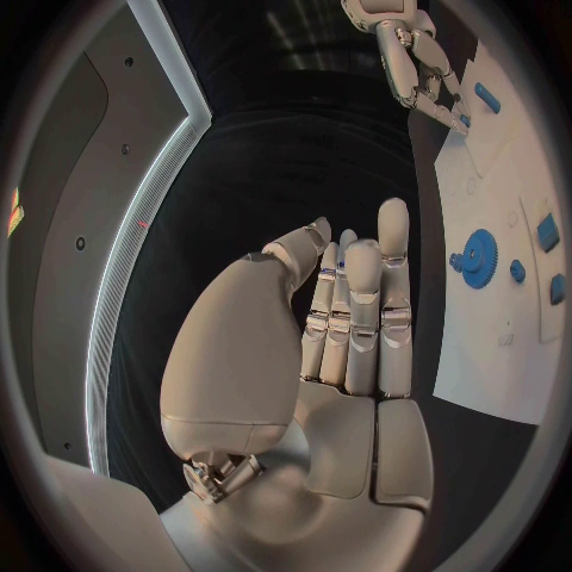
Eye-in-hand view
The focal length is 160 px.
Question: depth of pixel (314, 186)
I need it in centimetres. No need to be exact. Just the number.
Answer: 71

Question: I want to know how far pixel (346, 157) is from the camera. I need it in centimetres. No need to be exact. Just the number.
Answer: 73

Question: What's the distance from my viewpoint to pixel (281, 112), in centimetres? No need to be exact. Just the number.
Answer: 92

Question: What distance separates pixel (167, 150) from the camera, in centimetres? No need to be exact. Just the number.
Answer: 86

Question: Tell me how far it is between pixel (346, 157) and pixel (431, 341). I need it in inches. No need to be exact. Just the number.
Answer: 32

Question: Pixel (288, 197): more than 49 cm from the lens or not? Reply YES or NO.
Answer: YES.

